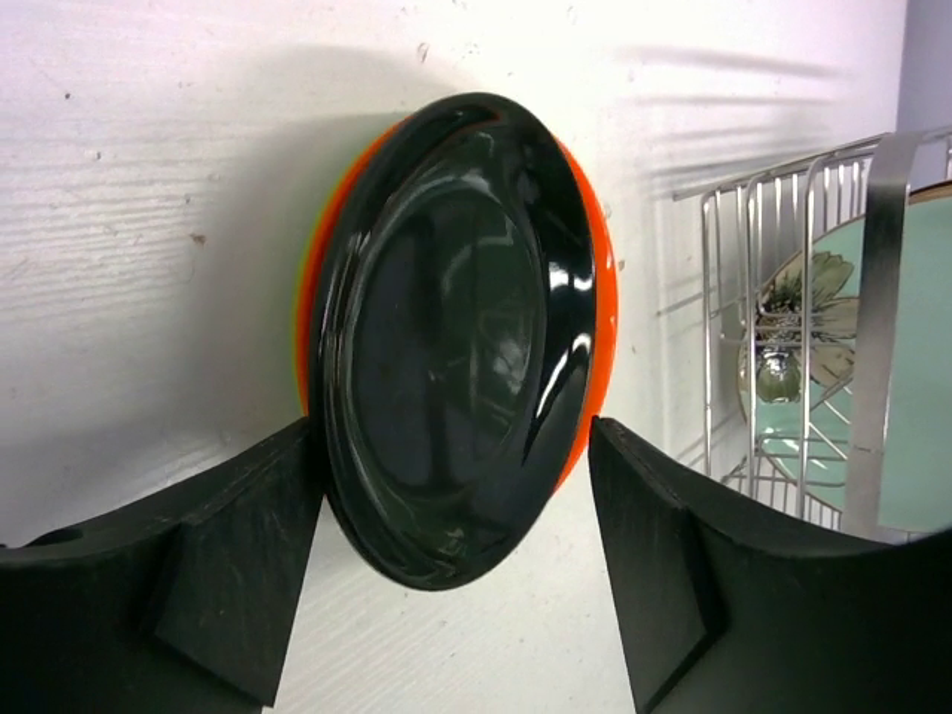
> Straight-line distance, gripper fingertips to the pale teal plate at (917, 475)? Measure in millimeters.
331 millimetres
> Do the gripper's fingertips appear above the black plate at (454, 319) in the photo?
no
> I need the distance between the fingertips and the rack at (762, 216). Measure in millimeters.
334 millimetres
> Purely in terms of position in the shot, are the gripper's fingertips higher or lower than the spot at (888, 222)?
lower
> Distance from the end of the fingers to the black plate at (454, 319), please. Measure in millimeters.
44 millimetres
